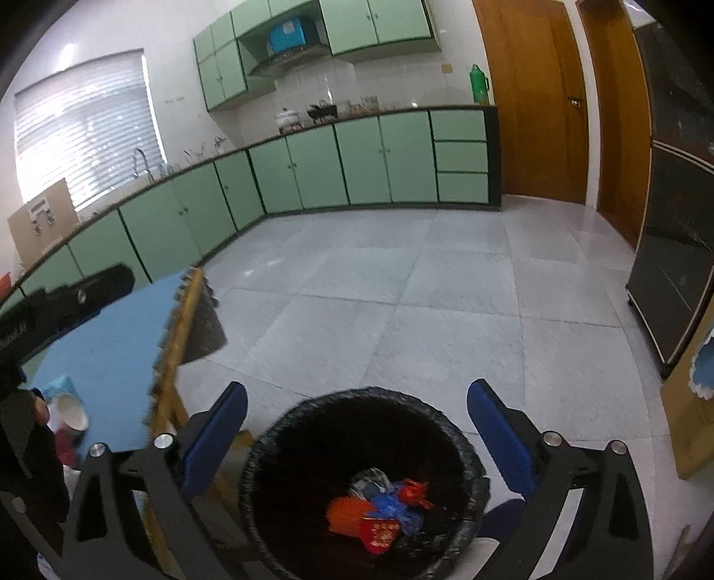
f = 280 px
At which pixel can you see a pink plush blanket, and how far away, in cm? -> This photo doesn't show any pink plush blanket.
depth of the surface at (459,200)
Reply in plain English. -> It's about 180.0 centimetres away.
